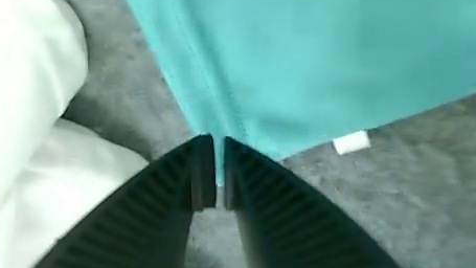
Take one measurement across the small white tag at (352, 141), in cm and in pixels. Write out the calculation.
Real span ≈ 1.4 cm
Edges: (335, 147), (368, 137)
Apparent span = √((368 - 335)² + (147 - 137)²) = 34 px
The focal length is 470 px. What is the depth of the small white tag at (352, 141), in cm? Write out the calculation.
Distance from the camera = focal length × real span / apparent span = 470 × 1.4 / 34 = 19.4 cm
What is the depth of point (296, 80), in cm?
17.9
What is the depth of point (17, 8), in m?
0.156
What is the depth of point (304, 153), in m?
0.193
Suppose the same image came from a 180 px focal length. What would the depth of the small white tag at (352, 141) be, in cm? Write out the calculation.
Distance from the camera = focal length × real span / apparent span = 180 × 1.4 / 34 = 7.4 cm
